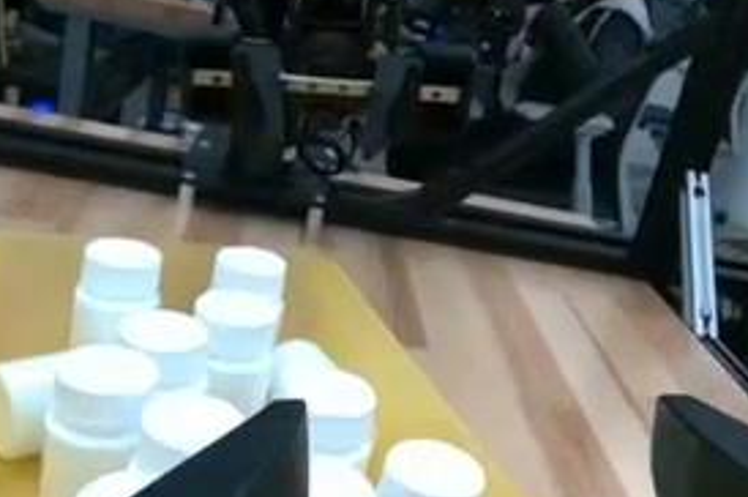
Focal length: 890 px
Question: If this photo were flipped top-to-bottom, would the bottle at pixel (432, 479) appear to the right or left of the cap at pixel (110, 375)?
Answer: right

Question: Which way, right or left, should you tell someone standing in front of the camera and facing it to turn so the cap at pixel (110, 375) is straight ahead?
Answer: right

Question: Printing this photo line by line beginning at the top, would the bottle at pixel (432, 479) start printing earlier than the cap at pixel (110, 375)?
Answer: no

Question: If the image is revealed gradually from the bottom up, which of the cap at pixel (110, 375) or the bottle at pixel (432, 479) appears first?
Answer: the bottle

